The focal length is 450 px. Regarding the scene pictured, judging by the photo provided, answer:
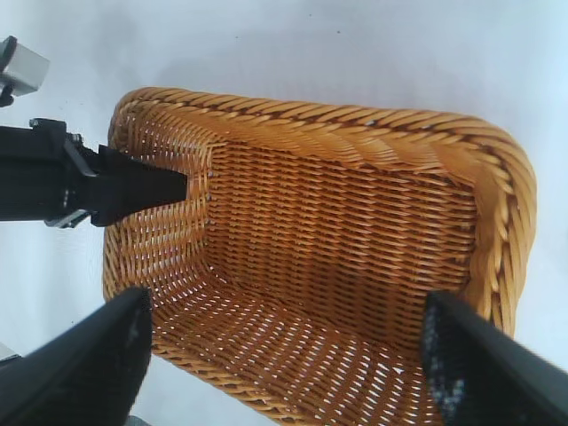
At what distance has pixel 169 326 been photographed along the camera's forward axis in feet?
1.12

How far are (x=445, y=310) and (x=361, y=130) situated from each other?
13.1cm

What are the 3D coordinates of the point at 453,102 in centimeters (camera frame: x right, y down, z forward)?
(10.3, -6.2, 28.4)

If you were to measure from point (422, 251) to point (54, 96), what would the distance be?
41.6cm

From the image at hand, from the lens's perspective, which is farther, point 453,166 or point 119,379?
point 453,166

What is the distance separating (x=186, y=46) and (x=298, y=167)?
15.4 cm

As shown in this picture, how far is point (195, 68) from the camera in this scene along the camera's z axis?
0.39 metres

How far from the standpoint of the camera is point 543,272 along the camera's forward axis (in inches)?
10.43

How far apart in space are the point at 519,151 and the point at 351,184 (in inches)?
5.48

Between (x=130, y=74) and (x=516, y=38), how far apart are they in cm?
32.4

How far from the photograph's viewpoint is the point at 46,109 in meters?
0.50

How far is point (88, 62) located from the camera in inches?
18.08

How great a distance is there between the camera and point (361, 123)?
223 mm

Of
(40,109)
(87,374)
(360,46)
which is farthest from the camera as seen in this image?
(40,109)

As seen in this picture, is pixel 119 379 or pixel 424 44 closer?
pixel 119 379

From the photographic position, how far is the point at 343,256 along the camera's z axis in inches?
12.66

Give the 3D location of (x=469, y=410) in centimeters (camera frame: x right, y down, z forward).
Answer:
(3.8, 4.4, 9.6)

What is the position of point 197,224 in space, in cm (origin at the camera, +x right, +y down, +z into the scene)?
(-7.6, 1.9, 38.5)

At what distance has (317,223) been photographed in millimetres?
331

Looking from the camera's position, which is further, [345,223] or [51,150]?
[345,223]

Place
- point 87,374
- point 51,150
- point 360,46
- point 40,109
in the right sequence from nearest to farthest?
1. point 87,374
2. point 51,150
3. point 360,46
4. point 40,109

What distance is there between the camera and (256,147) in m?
0.35

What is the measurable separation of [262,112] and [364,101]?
0.296 ft
